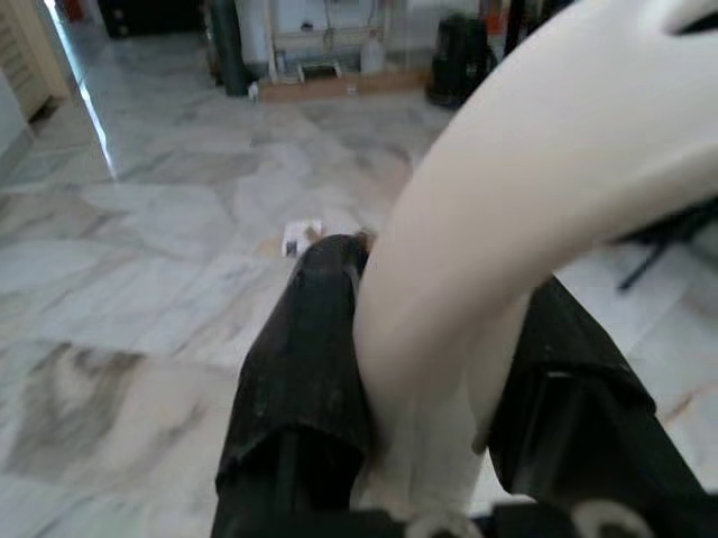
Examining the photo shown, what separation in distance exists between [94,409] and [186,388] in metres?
0.19

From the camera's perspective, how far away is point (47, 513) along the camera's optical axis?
80.1 centimetres

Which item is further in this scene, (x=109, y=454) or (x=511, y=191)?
(x=109, y=454)

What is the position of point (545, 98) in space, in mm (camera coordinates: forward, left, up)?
(63, -26, 23)

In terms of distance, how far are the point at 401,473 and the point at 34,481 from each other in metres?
1.05

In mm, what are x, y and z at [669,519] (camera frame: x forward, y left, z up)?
(60, -41, -34)

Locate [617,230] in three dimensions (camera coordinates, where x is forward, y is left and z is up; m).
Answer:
(0.061, -0.035, 0.004)

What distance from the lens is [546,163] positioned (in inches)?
2.42

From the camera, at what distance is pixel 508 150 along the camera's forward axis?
6.5 centimetres

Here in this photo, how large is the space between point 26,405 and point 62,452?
0.17 m

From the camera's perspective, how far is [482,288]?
6.7 centimetres

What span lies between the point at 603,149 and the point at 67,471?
1067 mm

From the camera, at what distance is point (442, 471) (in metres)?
0.07

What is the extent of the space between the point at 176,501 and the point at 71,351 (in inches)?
19.51

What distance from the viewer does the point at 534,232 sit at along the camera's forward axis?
62 millimetres

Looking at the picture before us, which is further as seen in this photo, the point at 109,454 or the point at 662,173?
the point at 109,454

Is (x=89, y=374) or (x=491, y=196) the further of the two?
(x=89, y=374)

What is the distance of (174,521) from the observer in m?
0.79

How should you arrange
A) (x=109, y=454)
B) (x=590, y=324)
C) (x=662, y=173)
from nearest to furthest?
(x=662, y=173) → (x=590, y=324) → (x=109, y=454)

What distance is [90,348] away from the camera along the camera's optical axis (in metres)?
1.08

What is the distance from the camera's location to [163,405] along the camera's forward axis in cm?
94.9

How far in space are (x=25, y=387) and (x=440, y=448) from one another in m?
1.22

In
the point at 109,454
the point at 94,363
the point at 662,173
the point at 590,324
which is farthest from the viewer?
the point at 94,363
